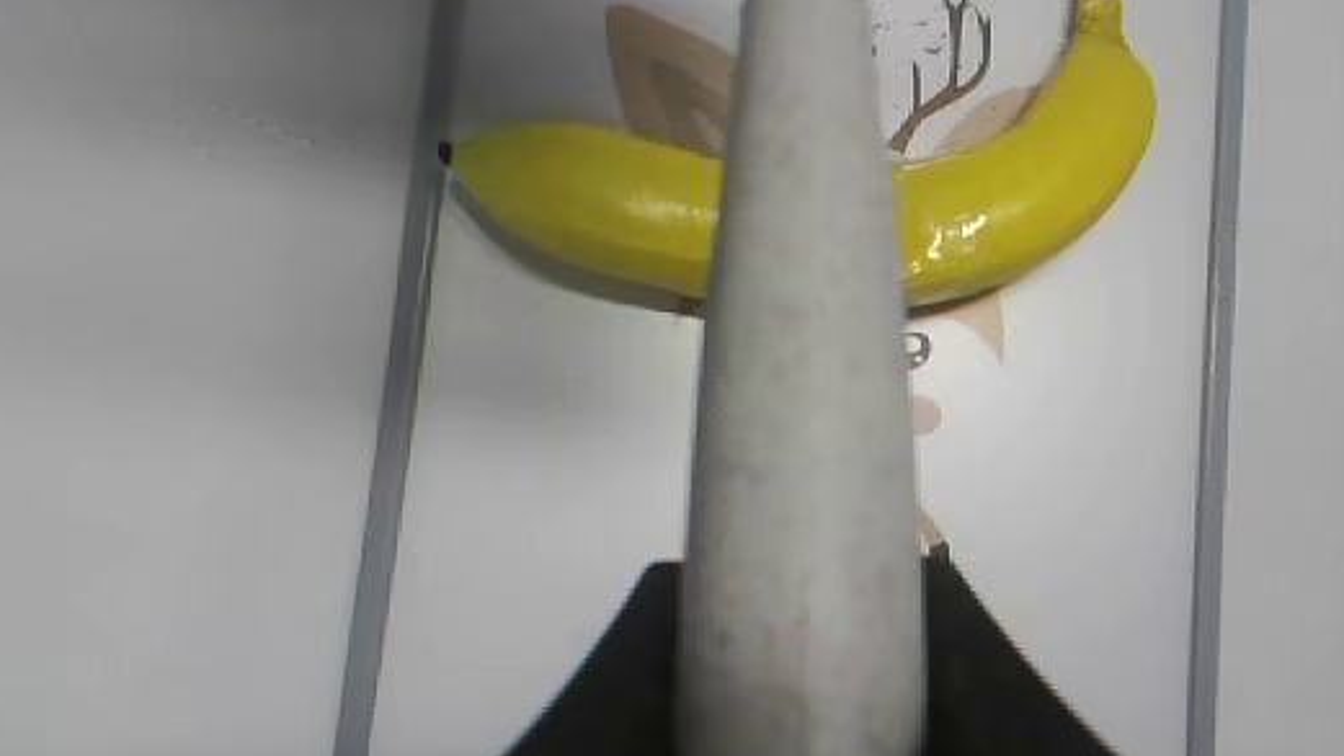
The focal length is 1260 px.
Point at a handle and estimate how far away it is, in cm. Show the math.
Location: (806, 347)
Edges: (697, 425), (911, 425)
Span in pixels = 911 - 697 = 214 px
True span ≈ 1.7 cm
Distance = focal length × true span / span in pixels = 1260 × 1.7 / 214 = 10.0 cm
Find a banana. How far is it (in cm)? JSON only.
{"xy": [1017, 205], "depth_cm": 31.6}
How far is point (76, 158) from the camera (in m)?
0.318
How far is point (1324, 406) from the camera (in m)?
0.359
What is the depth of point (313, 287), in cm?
32.3
